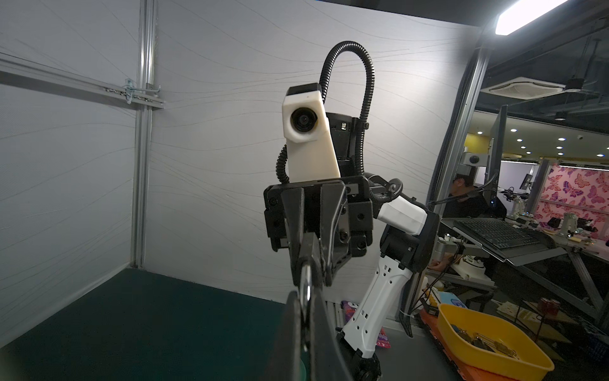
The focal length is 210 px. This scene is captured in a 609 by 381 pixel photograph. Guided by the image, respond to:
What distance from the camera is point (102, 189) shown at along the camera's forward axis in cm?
64.9

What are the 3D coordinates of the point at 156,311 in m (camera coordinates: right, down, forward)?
(-0.422, 0.354, 0.626)

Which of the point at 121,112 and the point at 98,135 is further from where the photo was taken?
the point at 121,112

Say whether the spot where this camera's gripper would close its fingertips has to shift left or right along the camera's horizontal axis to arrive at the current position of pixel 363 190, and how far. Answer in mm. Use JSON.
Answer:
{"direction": "right", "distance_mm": 62}

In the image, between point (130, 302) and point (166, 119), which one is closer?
point (130, 302)

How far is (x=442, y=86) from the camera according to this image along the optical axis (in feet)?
2.15

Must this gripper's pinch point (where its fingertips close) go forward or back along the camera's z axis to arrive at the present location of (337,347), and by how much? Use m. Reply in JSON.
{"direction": "back", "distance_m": 0.030}

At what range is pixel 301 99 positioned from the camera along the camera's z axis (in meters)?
0.17

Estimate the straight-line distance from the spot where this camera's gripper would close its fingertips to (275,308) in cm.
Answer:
71.8

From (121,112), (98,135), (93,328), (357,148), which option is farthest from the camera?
(121,112)

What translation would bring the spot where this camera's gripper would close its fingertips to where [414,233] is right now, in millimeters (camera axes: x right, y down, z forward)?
(239, 49, 353)

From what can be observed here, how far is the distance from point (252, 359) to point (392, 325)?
484 millimetres

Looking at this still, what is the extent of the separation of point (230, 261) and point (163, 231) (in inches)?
10.95

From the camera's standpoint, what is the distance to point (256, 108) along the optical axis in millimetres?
716

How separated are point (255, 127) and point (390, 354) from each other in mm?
780

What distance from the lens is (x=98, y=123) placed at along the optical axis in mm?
602

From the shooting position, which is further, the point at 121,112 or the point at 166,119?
the point at 166,119

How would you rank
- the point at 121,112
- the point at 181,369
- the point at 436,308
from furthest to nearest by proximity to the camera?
the point at 436,308, the point at 121,112, the point at 181,369

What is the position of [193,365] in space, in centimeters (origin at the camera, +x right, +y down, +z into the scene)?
(-25.4, 40.6, 50.6)

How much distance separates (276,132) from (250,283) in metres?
0.54

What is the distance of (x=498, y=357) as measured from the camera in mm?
545

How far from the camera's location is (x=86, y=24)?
0.52m

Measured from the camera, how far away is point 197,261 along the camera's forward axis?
32.29 inches

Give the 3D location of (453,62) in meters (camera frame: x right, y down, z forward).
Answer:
(0.460, -0.338, 0.641)

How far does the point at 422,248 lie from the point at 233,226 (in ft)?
1.99

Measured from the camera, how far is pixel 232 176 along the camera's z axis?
0.76m

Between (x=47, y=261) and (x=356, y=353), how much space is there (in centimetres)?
77.8
